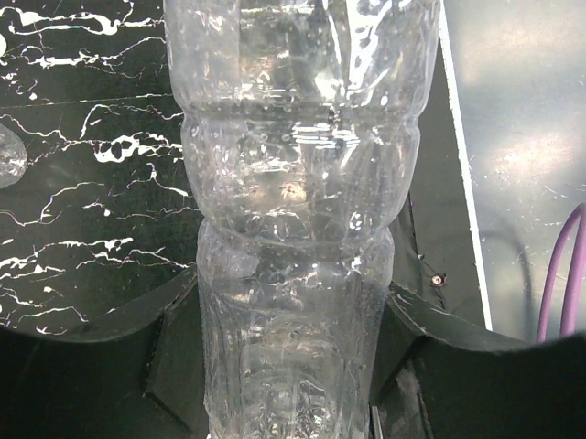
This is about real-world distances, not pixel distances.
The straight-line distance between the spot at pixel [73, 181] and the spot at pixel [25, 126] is 0.072m.
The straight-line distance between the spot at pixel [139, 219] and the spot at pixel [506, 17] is 0.442m.
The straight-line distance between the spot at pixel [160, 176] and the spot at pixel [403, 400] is 0.323m.
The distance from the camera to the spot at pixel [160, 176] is 0.351m.
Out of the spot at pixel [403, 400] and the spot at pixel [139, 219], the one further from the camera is the spot at pixel [139, 219].
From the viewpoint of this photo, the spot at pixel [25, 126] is 0.345m away.
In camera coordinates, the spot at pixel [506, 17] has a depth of 0.384m.
